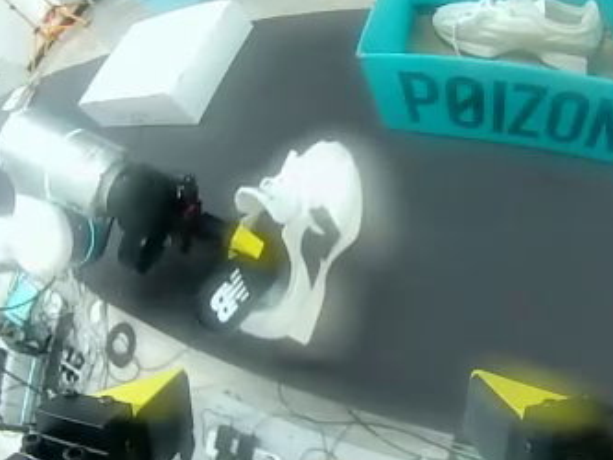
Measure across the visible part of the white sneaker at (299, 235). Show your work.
Real size: about 25.1 cm
Edges: (296, 152), (304, 343)
Size in pixels = sqrt((304 - 296)^2 + (343 - 152)^2) = 191 px
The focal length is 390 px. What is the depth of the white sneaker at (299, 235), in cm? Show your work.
Depth = focal length * real size / size in pixels = 390 * 25.1 / 191 = 51.3 cm
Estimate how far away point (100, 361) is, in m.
1.548
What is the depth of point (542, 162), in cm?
48.0
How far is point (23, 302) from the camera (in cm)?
171.8
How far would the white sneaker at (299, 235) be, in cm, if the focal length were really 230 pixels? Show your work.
Depth = focal length * real size / size in pixels = 230 * 25.1 / 191 = 30.2 cm
